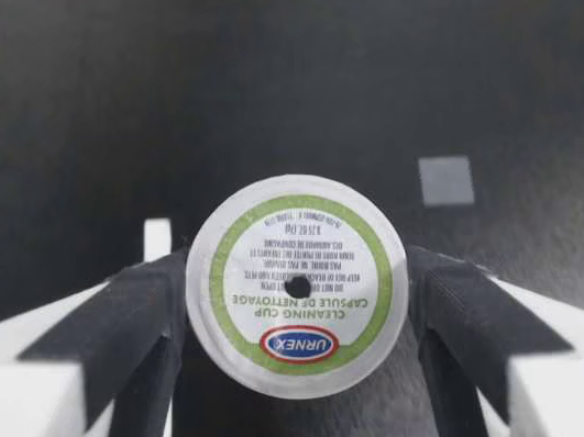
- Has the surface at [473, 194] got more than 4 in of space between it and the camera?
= yes
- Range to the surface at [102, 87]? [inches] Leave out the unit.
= 10.3
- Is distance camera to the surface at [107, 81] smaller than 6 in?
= no
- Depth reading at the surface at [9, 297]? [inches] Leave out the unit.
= 9.4
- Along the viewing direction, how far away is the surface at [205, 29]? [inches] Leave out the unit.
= 10.7
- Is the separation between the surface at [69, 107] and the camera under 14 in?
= yes
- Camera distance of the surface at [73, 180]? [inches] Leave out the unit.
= 9.9
